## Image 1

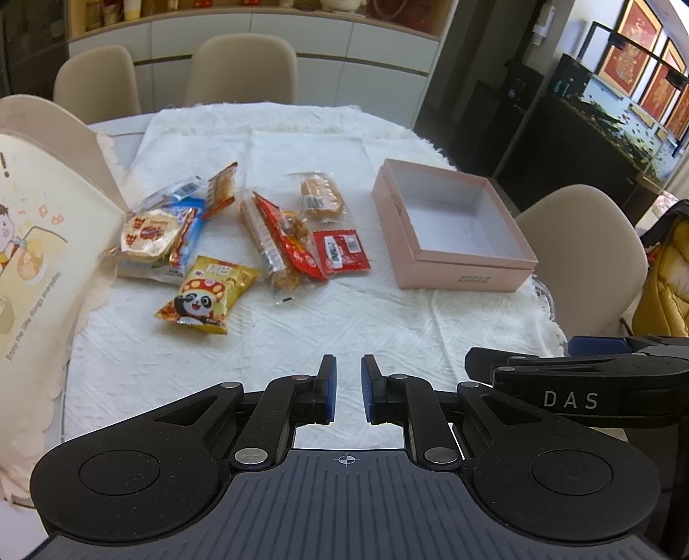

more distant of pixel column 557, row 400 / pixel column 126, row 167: Pixel column 126, row 167
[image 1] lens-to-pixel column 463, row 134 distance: 2148 mm
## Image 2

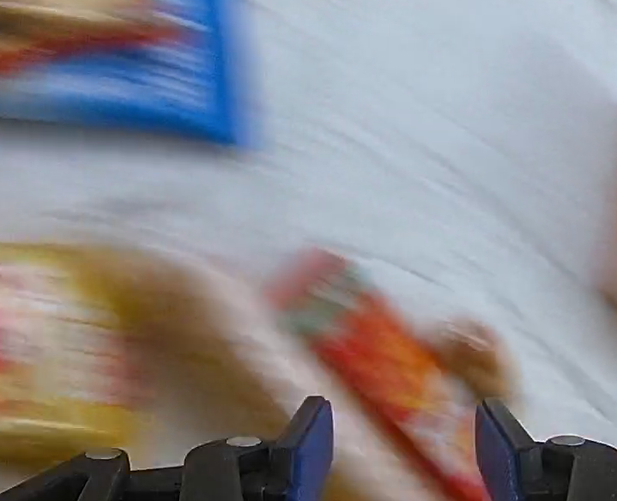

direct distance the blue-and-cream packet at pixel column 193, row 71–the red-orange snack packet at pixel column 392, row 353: 127 mm
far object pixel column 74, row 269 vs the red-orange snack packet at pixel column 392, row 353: The red-orange snack packet at pixel column 392, row 353
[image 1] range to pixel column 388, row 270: 413 mm
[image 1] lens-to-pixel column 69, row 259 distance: 268 mm
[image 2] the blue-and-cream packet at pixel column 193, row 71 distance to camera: 233 mm
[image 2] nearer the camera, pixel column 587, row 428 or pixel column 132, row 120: Pixel column 132, row 120
